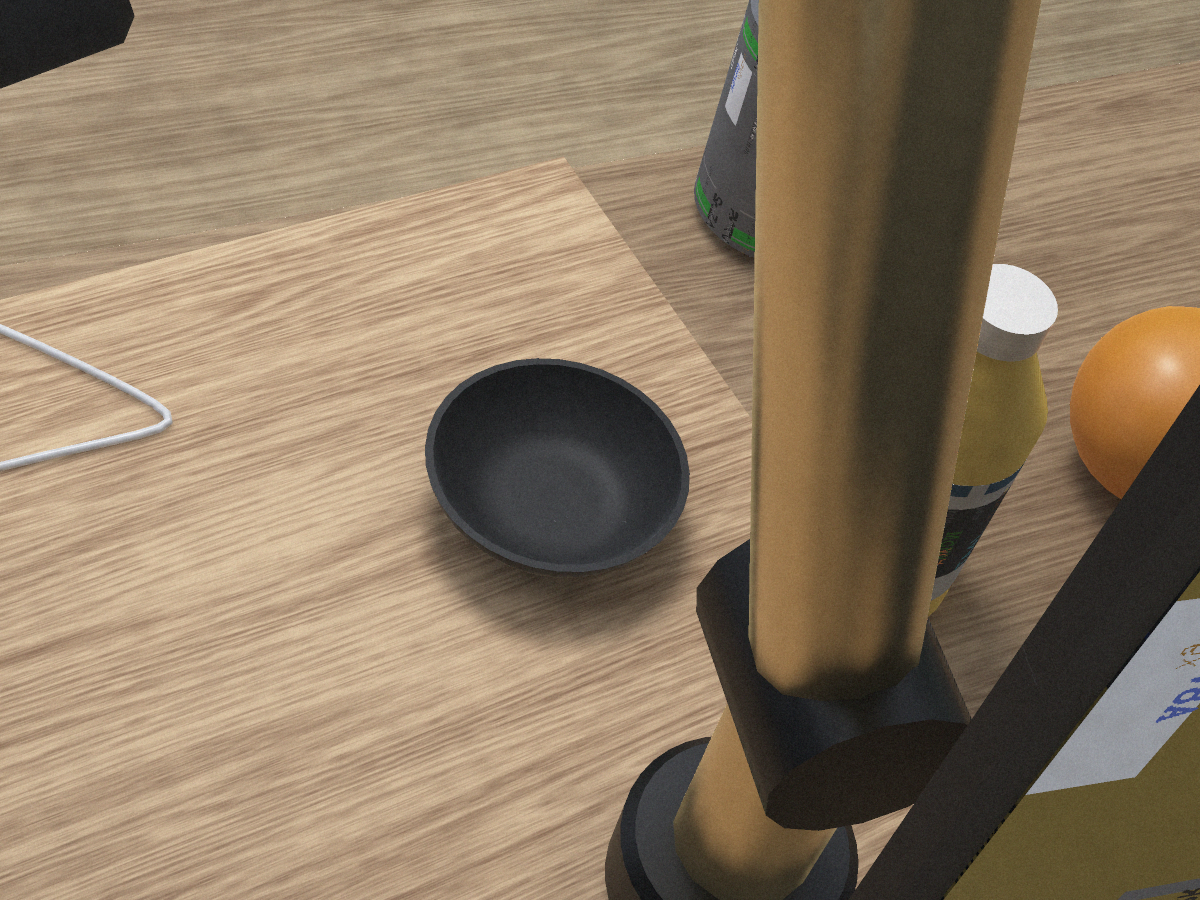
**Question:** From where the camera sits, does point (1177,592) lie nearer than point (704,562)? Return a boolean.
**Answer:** True

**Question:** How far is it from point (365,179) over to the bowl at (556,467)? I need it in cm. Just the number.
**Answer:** 108.2

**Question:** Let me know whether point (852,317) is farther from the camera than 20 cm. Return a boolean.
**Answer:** True

